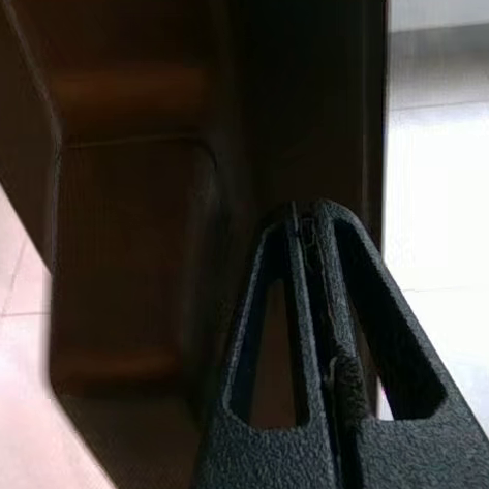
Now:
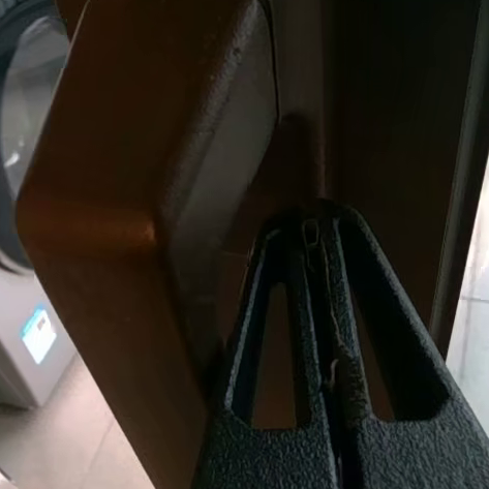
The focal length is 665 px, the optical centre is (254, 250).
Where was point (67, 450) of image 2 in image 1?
out of view
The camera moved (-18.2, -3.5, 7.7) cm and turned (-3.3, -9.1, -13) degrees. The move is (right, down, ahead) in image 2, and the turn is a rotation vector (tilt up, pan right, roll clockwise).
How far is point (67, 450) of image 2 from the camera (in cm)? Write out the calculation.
Same point in image 1: out of view, so can't triangulate
Estimated depth ≈ 117.5 cm
